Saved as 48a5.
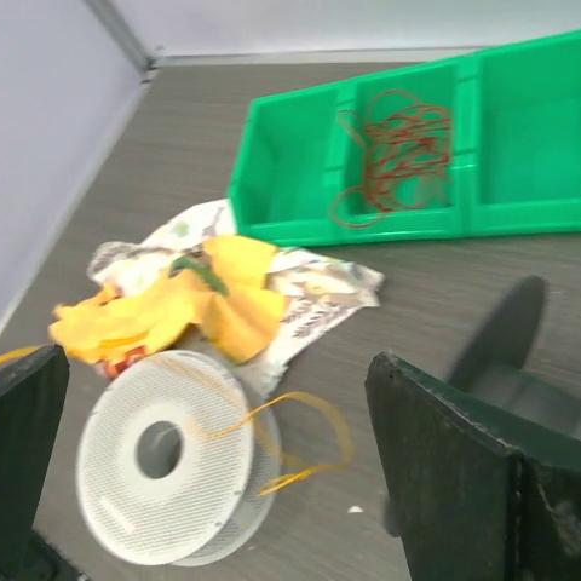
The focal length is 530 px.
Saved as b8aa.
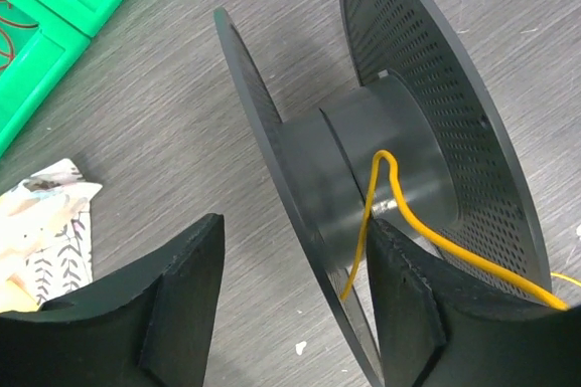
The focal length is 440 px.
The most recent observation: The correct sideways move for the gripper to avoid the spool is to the left.
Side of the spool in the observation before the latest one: left.
